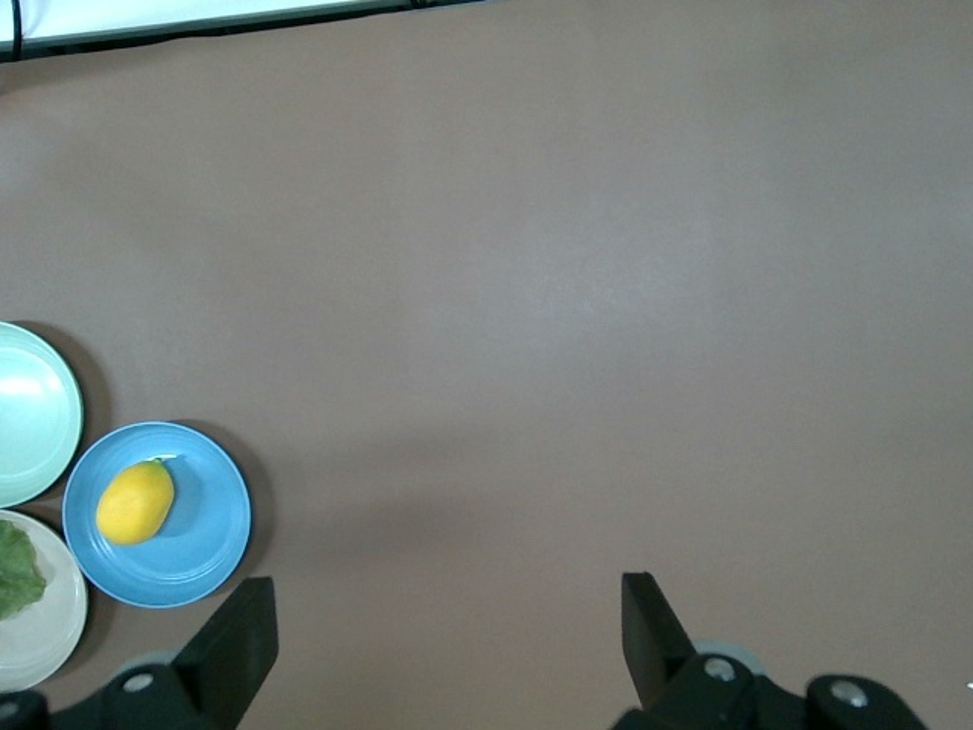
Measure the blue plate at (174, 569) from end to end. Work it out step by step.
Physical size ≈ 19.7 cm
Edges: (63, 514), (250, 514)
Size in the image = 250 - 63 = 187 px
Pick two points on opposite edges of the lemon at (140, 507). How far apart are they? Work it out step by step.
Physical size ≈ 6.6 cm
Edges: (113, 479), (160, 527)
Size in the image = √((160 - 113)² + (527 - 479)²) = 67 px
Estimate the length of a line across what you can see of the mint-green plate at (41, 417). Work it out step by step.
Physical size ≈ 16.3 cm
Edges: (41, 338), (41, 491)
Size in the image = 491 - 338 = 153 px
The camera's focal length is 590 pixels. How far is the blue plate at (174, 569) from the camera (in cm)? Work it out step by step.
Distance = focal length × physical size / size in the image = 590 × 19.7 / 187 = 62.2 cm
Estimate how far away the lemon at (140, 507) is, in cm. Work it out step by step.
Distance = focal length × physical size / size in the image = 590 × 6.6 / 67 = 58.1 cm
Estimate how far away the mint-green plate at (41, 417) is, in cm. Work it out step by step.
Distance = focal length × physical size / size in the image = 590 × 16.3 / 153 = 62.9 cm
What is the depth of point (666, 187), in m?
0.622
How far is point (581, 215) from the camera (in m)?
0.624
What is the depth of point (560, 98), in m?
0.619
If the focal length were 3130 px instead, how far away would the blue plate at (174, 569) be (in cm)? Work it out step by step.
Distance = focal length × physical size / size in the image = 3130 × 19.7 / 187 = 329.7 cm
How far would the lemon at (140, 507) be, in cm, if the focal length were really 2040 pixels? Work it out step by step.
Distance = focal length × physical size / size in the image = 2040 × 6.6 / 67 = 201.0 cm
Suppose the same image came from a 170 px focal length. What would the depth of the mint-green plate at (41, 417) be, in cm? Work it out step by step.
Distance = focal length × physical size / size in the image = 170 × 16.3 / 153 = 18.1 cm
